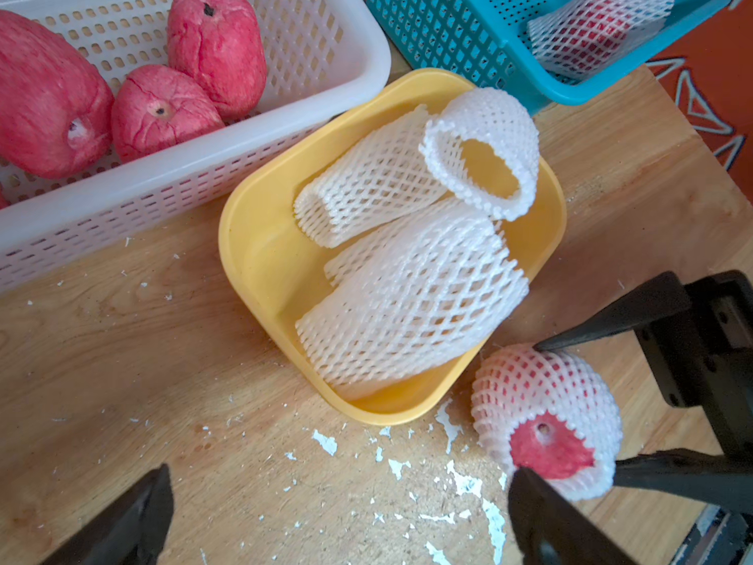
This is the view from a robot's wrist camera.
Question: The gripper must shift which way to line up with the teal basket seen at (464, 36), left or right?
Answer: right

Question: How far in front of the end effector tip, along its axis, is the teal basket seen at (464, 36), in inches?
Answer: 10.5

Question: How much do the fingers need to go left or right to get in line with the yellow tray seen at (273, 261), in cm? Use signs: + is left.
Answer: 5.0

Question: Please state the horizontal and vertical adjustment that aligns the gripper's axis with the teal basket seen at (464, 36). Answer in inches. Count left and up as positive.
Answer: [-3.9, 5.4]

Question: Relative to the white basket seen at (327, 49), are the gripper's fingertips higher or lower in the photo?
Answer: lower

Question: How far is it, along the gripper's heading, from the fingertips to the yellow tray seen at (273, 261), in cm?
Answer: 17.3

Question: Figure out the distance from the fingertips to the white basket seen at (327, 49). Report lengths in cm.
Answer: 23.9

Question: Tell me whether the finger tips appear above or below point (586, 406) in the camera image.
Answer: below

